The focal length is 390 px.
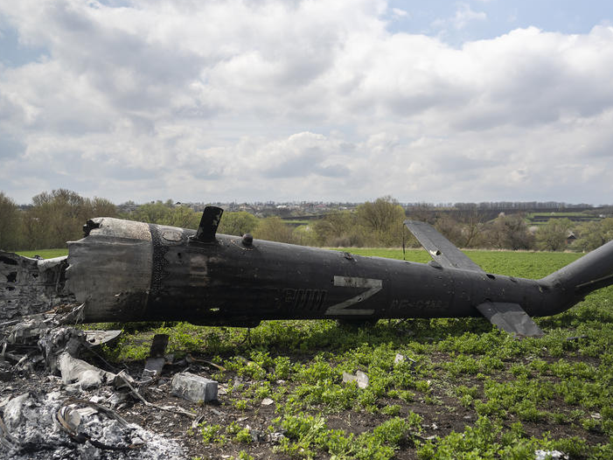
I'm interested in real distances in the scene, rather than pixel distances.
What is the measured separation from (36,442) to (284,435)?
273 centimetres

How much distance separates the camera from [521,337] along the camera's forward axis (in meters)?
8.96

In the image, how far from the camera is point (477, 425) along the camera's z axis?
496 centimetres

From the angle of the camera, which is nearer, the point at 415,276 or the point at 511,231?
the point at 415,276

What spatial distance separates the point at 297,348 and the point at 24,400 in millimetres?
5030

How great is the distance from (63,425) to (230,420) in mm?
1931

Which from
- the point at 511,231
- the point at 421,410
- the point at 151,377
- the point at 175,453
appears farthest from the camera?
the point at 511,231

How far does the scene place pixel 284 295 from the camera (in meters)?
8.41

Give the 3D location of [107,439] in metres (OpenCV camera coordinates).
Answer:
(-2.22, 2.37, 4.50)

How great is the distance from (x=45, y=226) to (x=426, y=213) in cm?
4705

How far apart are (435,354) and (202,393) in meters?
5.03

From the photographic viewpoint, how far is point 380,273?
9399 mm

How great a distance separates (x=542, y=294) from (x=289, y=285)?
7.77 meters

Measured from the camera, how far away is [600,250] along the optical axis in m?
11.5

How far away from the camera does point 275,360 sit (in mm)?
7581

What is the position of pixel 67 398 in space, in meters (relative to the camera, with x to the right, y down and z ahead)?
(-3.07, 2.19, 5.23)

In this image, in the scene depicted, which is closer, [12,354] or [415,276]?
[12,354]

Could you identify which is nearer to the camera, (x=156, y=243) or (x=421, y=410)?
(x=421, y=410)

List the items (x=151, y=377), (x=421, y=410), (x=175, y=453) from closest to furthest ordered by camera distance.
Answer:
(x=175, y=453) → (x=421, y=410) → (x=151, y=377)

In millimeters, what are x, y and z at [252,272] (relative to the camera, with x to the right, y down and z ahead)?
(-1082, 888, 8094)

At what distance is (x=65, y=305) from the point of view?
7.16 m

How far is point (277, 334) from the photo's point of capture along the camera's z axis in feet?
30.5

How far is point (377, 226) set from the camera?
177 ft
